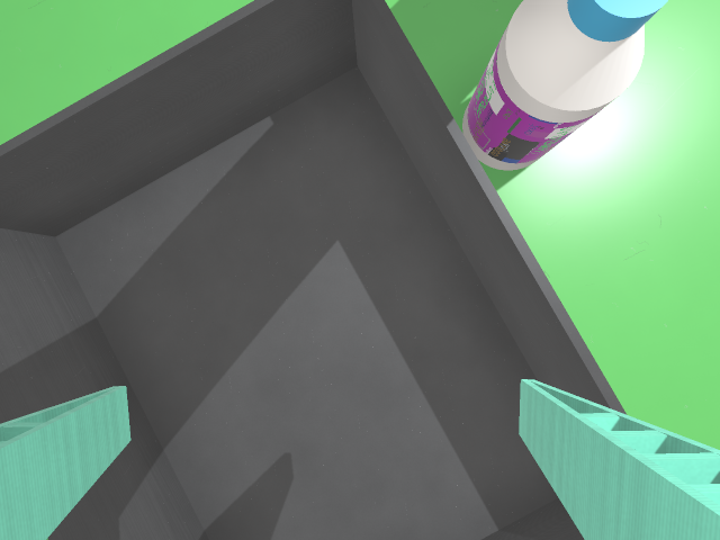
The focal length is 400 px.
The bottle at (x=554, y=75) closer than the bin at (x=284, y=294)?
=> yes
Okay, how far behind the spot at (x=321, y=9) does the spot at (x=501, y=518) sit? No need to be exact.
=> 5 centimeters
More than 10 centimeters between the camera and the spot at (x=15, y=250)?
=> yes
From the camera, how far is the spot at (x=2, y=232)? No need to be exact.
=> 23 centimeters
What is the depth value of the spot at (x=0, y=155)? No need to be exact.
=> 18 centimeters
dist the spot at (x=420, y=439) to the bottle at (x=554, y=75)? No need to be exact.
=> 21 centimeters
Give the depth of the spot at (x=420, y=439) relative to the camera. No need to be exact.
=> 25 centimeters
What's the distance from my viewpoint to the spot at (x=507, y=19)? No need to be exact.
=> 26 centimeters
